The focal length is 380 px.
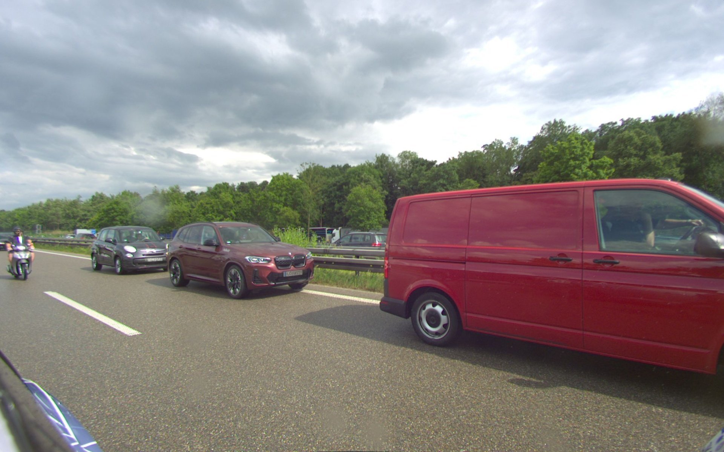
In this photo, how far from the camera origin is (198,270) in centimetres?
888

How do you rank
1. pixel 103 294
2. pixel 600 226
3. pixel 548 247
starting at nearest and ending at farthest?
1. pixel 600 226
2. pixel 548 247
3. pixel 103 294

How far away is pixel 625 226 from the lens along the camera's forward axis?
11.4ft

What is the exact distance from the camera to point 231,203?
7435 cm

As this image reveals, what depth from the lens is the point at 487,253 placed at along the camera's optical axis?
4144 millimetres

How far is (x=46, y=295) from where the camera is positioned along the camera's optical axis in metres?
9.01

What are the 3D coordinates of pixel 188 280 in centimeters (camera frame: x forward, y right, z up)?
(944, -422, -135)

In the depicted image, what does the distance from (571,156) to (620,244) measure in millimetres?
32476

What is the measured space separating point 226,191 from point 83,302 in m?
73.8

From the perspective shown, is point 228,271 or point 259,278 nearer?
point 259,278

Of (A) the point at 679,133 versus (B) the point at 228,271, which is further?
(A) the point at 679,133

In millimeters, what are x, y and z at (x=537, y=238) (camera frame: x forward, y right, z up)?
(3845, 1855, -136)

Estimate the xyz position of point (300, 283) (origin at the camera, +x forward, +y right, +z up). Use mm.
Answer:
(8360, -1249, -1271)

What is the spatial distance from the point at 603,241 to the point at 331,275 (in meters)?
7.33

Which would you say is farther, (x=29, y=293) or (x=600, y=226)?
(x=29, y=293)

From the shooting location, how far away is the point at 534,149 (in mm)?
75886

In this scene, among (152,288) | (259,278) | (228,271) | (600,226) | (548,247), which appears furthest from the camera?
(152,288)

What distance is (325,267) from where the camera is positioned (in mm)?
10228

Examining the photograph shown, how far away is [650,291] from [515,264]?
113cm

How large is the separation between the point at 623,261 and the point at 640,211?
1095 millimetres

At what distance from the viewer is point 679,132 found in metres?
50.0

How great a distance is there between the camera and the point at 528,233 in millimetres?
3947

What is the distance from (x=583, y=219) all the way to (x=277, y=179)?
60.7 m
